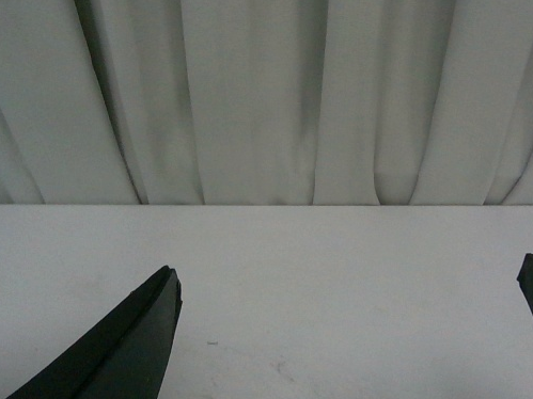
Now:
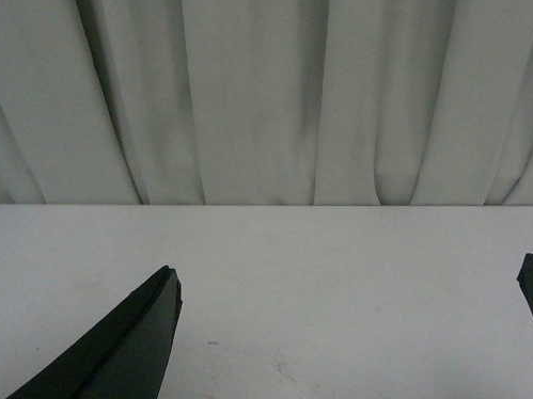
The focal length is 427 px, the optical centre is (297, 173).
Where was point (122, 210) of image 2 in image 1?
[121, 210]
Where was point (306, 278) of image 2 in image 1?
[305, 279]
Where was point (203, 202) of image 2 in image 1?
[202, 202]
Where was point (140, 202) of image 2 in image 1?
[139, 202]
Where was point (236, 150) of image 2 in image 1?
[235, 151]
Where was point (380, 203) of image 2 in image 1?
[380, 202]
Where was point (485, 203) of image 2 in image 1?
[485, 202]
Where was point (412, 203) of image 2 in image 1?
[412, 202]
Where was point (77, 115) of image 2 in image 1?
[76, 116]
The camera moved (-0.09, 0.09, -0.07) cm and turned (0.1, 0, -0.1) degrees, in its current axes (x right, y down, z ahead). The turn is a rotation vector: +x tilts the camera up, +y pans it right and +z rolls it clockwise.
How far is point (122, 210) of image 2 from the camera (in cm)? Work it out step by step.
Same point in image 1: (121, 210)
Lens distortion: small
Corrected for the turn = (121, 210) rotated by (-0.1, 0, 0.1) degrees = (121, 210)
Shift in x = 121 - 122 = -1 px, too small to triangulate
Depth ~ 56.9 cm
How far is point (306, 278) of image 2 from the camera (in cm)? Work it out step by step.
Same point in image 1: (305, 279)
Lens distortion: small
Corrected for the turn = (305, 279) rotated by (-0.1, 0, 0.1) degrees = (305, 280)
Shift in y = 280 - 278 = 2 px, too small to triangulate
Depth ~ 46.1 cm
